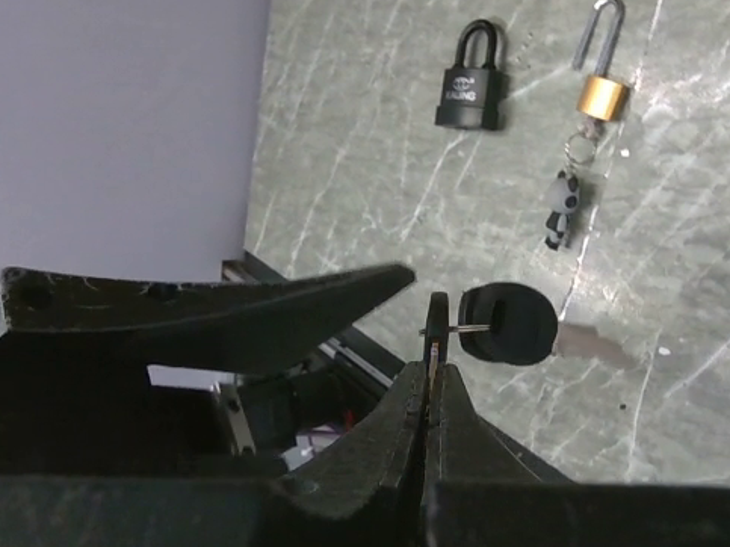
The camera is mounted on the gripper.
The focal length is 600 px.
To drop the panda charm out of the shot soonest, which way should the camera pan, left or right?
A: left
B: right

A: left

After applying np.flipud to the image, which would appear lower, the panda charm or the padlock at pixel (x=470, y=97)?
A: the panda charm
B: the padlock

B: the padlock

